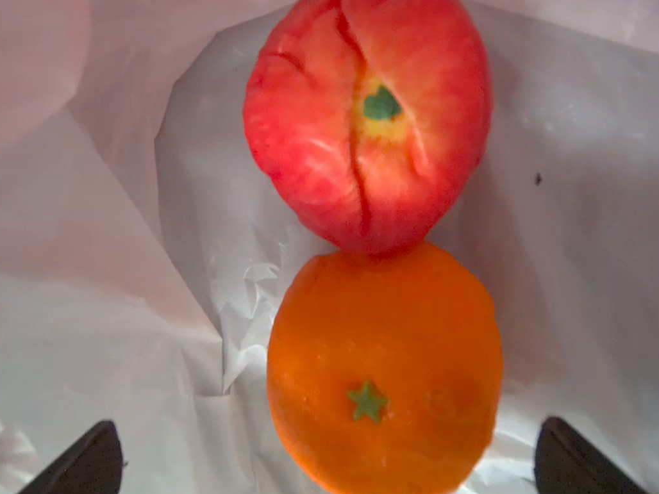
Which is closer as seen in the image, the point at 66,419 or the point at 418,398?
the point at 418,398

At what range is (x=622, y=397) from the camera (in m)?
0.145

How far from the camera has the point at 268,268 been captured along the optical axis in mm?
179

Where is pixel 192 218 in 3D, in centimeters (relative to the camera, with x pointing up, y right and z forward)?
(1.2, -6.0, 18.8)

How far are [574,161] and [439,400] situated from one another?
3.48 inches

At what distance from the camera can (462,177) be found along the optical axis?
11.2cm

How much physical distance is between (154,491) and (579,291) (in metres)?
0.189

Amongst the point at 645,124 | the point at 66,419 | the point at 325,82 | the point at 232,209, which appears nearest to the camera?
the point at 325,82

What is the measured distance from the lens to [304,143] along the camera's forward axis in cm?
10.9

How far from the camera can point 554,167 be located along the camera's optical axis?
0.476 ft

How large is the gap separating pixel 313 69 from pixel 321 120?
0.012m

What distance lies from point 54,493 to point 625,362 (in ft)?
0.517

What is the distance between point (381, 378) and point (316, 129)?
0.061m

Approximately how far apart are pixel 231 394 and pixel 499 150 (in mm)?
139

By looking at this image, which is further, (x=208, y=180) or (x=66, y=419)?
(x=66, y=419)

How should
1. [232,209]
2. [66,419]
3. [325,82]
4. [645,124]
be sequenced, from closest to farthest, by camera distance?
[325,82], [645,124], [232,209], [66,419]

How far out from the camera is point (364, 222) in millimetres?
113

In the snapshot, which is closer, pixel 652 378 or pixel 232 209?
pixel 652 378

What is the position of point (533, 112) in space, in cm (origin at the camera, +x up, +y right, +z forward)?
(4.3, 7.0, 14.5)

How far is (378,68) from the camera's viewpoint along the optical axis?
102 millimetres

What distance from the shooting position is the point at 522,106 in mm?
146

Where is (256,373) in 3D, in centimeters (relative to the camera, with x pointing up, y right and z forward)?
(-4.8, -3.0, 18.4)

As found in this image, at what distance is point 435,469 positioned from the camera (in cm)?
11.2
